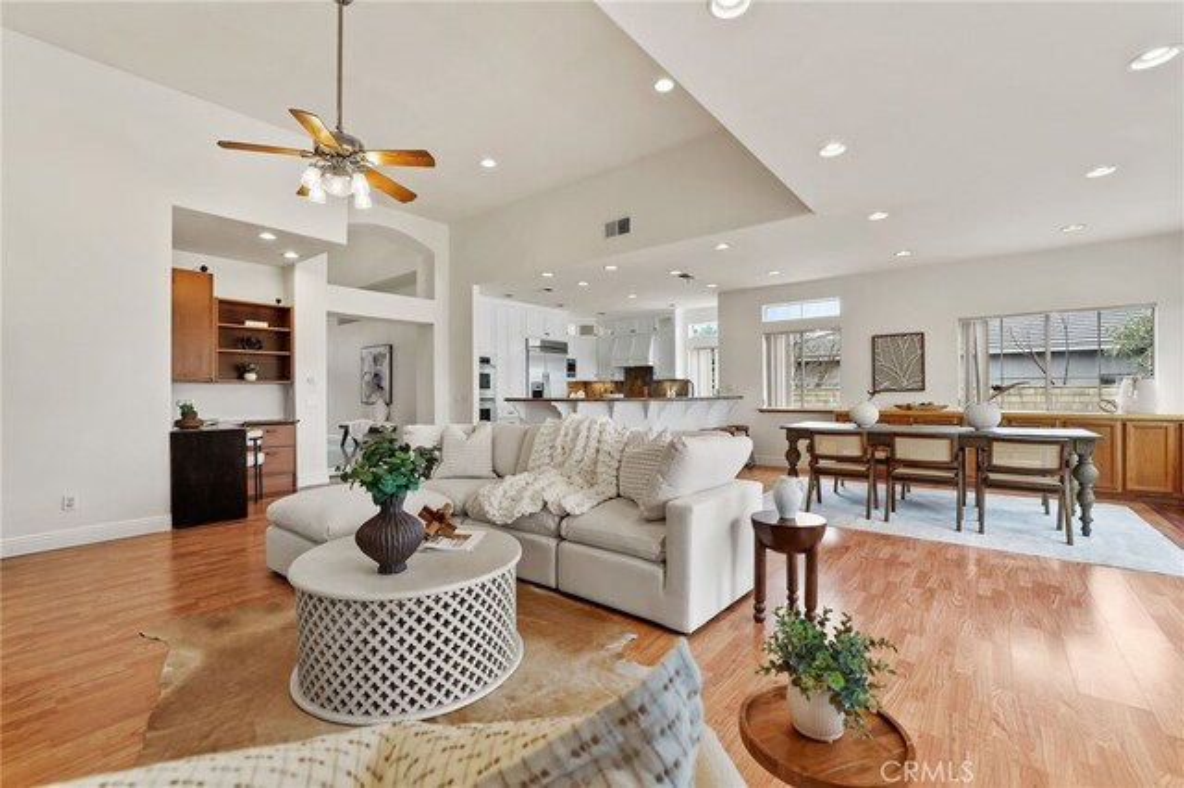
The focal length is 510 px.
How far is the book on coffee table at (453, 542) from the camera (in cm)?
222.5
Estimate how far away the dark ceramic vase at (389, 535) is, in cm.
188.0
